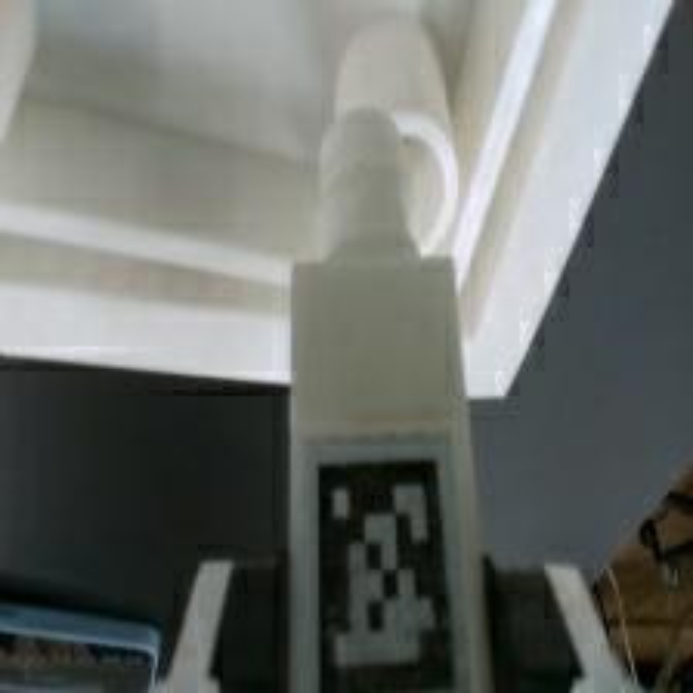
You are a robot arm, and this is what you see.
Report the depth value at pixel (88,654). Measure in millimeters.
Pixel (88,654) has a depth from the camera of 340 mm.
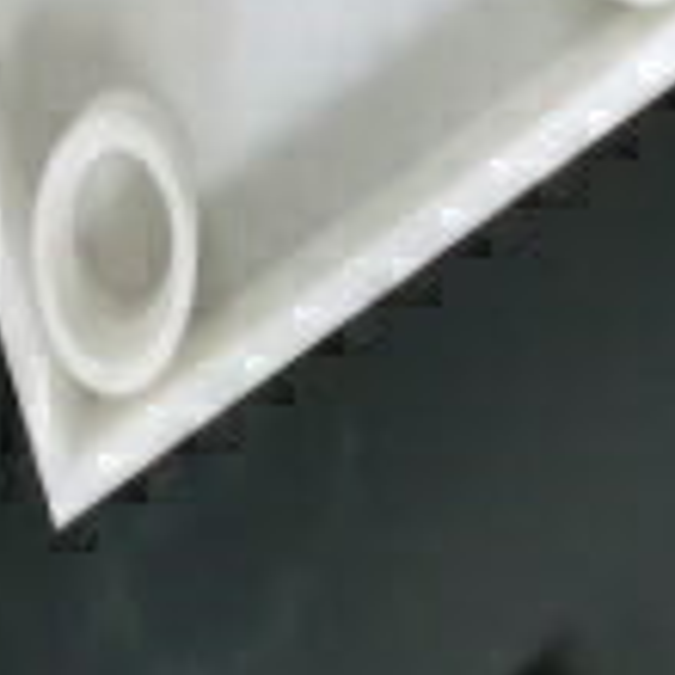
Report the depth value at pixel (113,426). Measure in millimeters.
Pixel (113,426) has a depth from the camera of 197 mm.
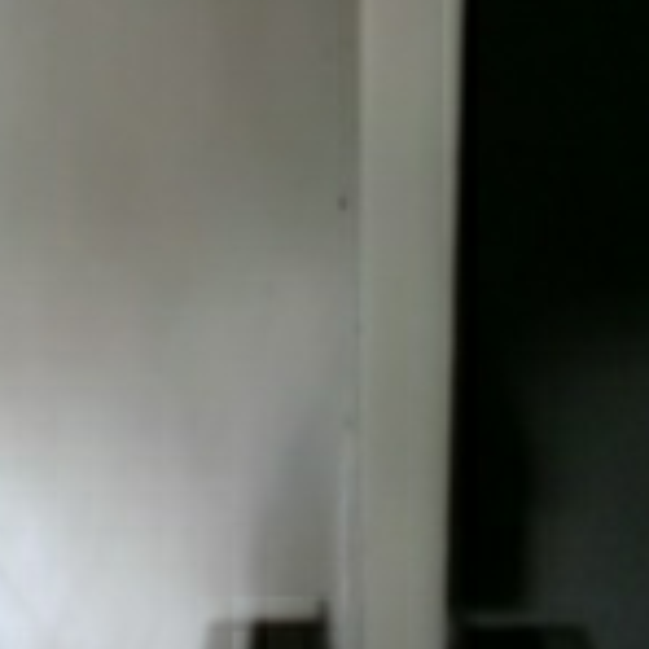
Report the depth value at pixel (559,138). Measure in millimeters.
Pixel (559,138) has a depth from the camera of 78 mm.
